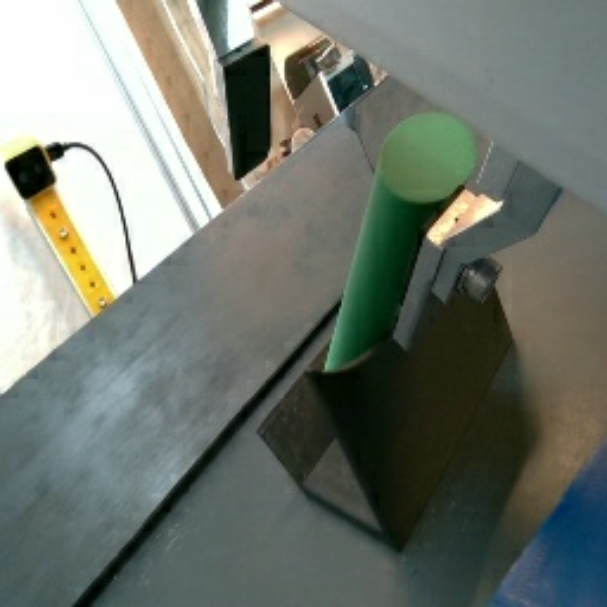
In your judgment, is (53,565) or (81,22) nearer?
(53,565)

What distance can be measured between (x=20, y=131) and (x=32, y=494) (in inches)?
14.42

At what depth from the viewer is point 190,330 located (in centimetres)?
41.7

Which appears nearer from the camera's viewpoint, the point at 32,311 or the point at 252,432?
the point at 252,432

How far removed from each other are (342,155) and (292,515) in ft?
1.49

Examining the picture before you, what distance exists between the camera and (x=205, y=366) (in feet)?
1.29

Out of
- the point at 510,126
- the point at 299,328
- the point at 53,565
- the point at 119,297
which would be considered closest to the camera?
the point at 510,126

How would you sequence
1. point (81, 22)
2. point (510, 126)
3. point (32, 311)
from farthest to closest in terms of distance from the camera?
1. point (81, 22)
2. point (32, 311)
3. point (510, 126)

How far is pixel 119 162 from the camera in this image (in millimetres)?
544

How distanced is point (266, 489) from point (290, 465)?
0.134 ft

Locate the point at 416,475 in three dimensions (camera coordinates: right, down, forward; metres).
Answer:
(0.055, 0.058, 0.169)

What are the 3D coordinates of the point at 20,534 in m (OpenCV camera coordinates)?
(-0.236, 0.146, 0.314)

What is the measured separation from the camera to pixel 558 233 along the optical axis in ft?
0.86

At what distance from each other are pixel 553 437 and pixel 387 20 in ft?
0.47

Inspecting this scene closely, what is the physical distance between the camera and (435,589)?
0.14m

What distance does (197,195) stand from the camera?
0.58 m

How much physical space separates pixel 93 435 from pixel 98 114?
1.187 feet

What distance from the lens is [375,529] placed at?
17.2 centimetres

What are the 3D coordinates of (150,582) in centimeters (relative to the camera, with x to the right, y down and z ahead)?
(-10.6, 15.0, 26.6)

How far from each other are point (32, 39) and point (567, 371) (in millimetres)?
665

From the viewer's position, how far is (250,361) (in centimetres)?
39.4

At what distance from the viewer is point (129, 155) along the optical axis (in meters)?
0.55

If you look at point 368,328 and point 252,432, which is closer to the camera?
point 368,328
